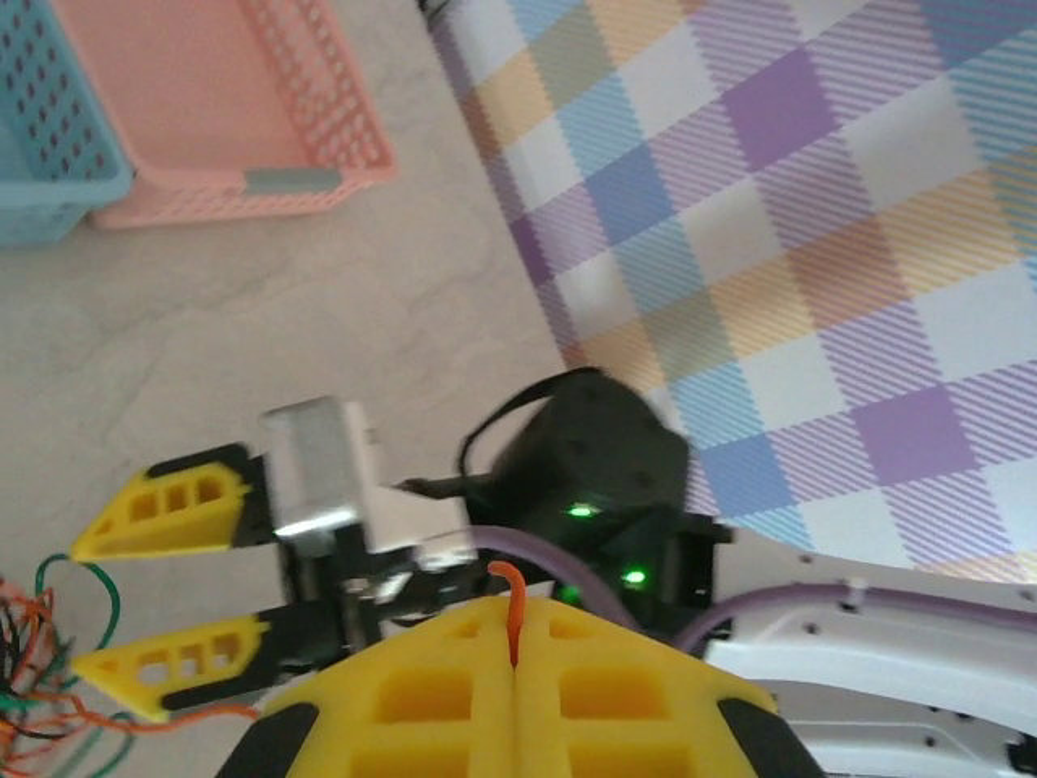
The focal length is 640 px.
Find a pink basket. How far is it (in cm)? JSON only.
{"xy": [238, 106], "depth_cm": 49.6}
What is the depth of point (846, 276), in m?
0.626
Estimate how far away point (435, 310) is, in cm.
60.2
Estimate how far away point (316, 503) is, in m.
0.184
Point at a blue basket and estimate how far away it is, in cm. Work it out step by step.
Location: (67, 169)
Edges: (66, 38), (66, 234)
Size in the image = 234 - 38 = 196 px
True size ≈ 10.0 cm
Depth = focal length * true size / size in the image = 640 * 10.0 / 196 = 32.7 cm
